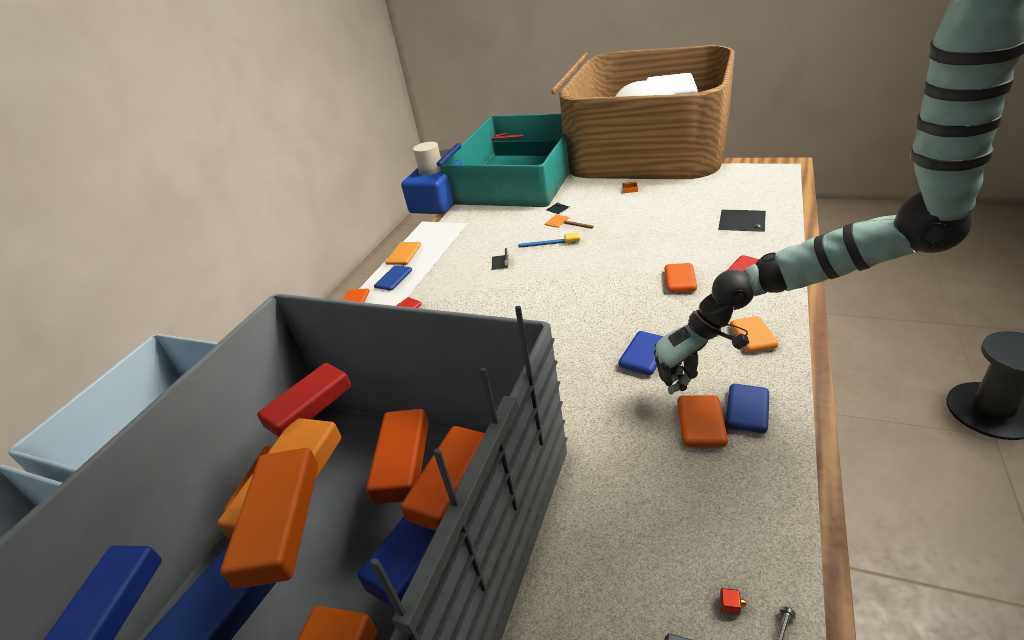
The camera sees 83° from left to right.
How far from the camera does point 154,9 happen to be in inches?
84.29

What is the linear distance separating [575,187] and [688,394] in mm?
1111

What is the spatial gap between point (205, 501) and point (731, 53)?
222.6cm

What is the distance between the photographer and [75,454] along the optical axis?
49.35 inches

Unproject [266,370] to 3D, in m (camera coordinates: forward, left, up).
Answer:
(1.167, 0.498, -0.102)

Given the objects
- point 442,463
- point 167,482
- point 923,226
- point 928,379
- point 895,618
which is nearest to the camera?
point 442,463

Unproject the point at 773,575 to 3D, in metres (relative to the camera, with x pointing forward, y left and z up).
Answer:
(0.900, -0.409, -0.400)

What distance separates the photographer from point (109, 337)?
210.5 centimetres

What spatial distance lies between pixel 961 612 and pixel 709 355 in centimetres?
100.3

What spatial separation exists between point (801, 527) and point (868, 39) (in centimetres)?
274.9

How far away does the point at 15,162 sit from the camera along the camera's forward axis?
1.782 meters

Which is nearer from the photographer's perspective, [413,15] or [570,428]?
[570,428]

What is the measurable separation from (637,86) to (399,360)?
1552 millimetres

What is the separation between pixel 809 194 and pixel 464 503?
5.466 ft

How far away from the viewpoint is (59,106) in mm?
1880

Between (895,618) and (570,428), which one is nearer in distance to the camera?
(570,428)

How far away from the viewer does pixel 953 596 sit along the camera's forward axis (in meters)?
1.526

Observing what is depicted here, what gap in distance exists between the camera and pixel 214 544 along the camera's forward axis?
1.086 m

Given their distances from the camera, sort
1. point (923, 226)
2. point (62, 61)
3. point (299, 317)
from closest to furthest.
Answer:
point (923, 226)
point (299, 317)
point (62, 61)

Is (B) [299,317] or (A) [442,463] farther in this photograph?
(B) [299,317]

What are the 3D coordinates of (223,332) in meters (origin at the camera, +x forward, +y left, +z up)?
(2.576, 1.292, -0.056)

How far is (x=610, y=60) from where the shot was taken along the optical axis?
2448mm

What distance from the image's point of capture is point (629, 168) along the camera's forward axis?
2.086 meters
